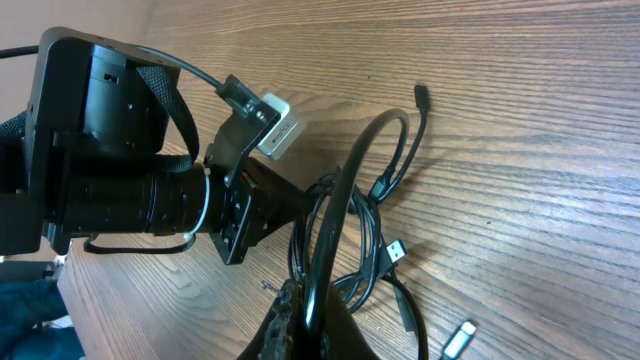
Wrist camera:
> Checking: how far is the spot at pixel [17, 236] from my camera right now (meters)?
The z-distance from the camera to the spot at pixel [17, 236] is 0.167 m.
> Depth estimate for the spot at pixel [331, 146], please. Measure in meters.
In this image, the depth of the spot at pixel [331, 146] is roughly 0.343 m.
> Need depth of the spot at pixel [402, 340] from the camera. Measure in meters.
From the viewpoint of this photo, the spot at pixel [402, 340] is 0.256 m away.
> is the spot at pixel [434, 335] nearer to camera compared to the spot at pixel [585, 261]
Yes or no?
no
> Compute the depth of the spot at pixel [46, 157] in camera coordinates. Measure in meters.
The z-distance from the camera to the spot at pixel [46, 157] is 0.172 m.
